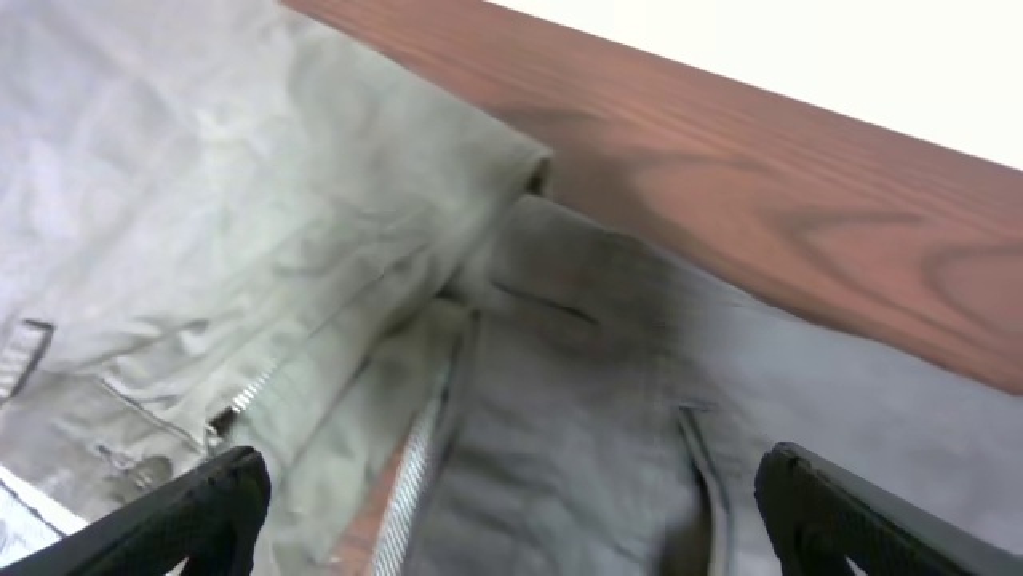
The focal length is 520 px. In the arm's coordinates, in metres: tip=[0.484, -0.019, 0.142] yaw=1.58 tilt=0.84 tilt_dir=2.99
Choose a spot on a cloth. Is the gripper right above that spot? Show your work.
Cloth: pixel (258, 189)
Going straight down, the gripper lands at: (455, 482)
Error right in the picture ≈ -0.094 m
Error up in the picture ≈ 0.119 m
Picture right, in the arm's axes = (cos(yaw), sin(yaw)) = (cos(1.58), sin(1.58)) = (-0.009, 1.000)
Picture up, in the arm's axes = (-sin(yaw), cos(yaw)) = (-1.000, -0.009)
Move = error right × picture right + error up × picture up = -0.094 × (-0.009, 1.000) + 0.119 × (-1.000, -0.009) = (-0.118, -0.095) m
New position = tip + move = (0.484, -0.019) + (-0.118, -0.095) = (0.366, -0.114) m
Distance to move = √((-0.118)² + (-0.095)²) = 0.151 m
Lined up (within 0.02 m)? 0.151 ≥ 0.02, so no
